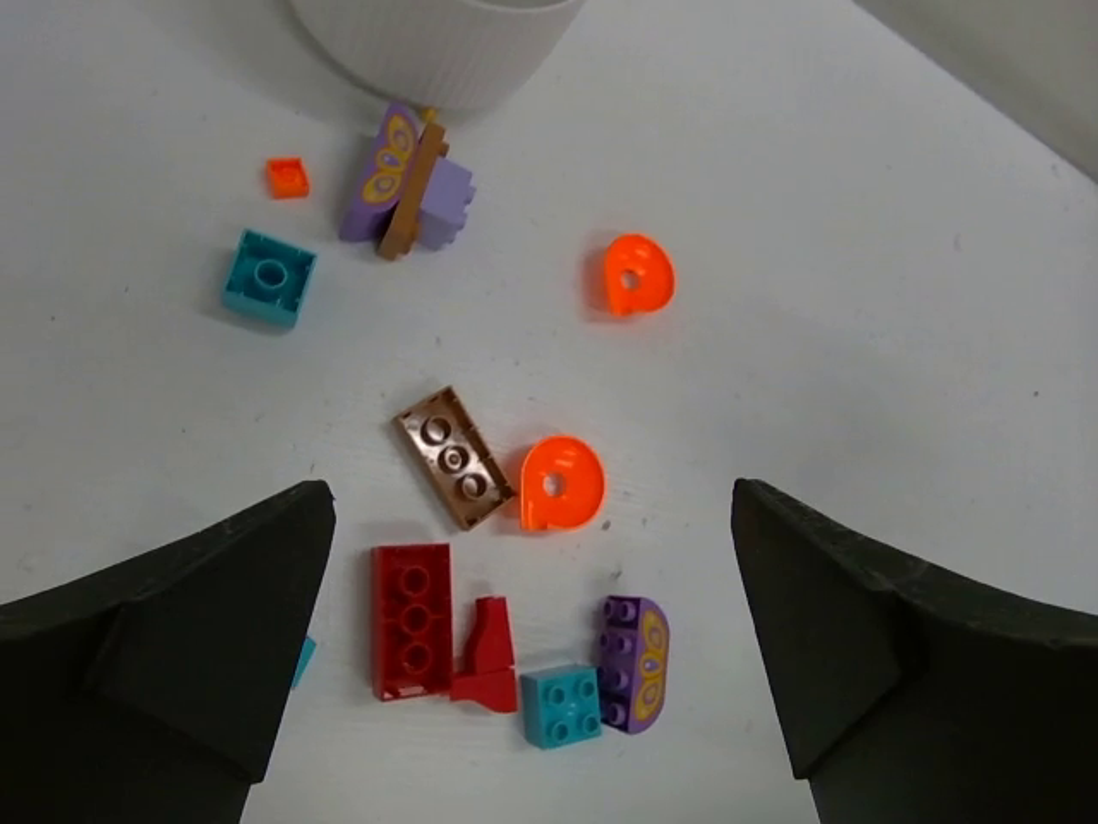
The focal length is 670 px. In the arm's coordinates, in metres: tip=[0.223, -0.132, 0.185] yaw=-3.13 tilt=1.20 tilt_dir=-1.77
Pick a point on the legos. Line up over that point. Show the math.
Legos: pixel (455, 455)
Where the gripper would land: (362, 548)
Gap right in the image: about 0.040 m
Gap up in the image: about 0.045 m
Image right, in the arm's axes = (cos(yaw), sin(yaw)) = (cos(-3.13), sin(-3.13)) = (-1.000, -0.012)
Image up, in the arm's axes = (-sin(yaw), cos(yaw)) = (0.012, -1.000)
Move = gap right * image right + gap up * image up = 0.040 * (-1.000, -0.012) + 0.045 * (0.012, -1.000) = (-0.039, -0.045) m
New position = tip + move = (0.223, -0.132) + (-0.039, -0.045) = (0.184, -0.177) m
Length of the move = sqrt((-0.039)^2 + (-0.045)^2) = 0.060 m
Lined up already (within 0.02 m)? 0.060 >= 0.02, so no
